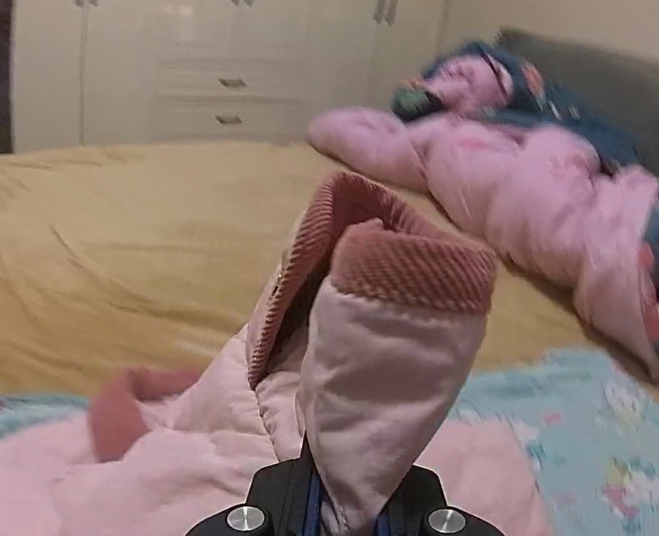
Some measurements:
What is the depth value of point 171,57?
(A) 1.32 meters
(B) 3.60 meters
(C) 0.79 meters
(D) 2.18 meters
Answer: (D)
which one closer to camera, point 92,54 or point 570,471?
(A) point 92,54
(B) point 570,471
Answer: (B)
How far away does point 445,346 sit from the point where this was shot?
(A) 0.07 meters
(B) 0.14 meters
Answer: (A)
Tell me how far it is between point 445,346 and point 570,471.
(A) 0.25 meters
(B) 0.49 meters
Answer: (B)
